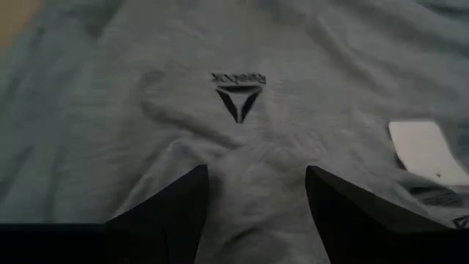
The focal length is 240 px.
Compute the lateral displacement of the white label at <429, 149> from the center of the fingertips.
13.2 centimeters to the right.
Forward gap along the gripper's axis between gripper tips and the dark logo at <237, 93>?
Approx. 8.0 centimeters.
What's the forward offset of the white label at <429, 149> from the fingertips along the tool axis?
Approx. 6.3 centimeters.
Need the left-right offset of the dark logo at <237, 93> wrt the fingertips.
0.9 centimeters to the left.
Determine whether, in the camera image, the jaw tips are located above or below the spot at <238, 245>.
Above.
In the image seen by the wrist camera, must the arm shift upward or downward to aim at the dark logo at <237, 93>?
Up.
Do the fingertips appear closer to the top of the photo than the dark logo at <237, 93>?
No.
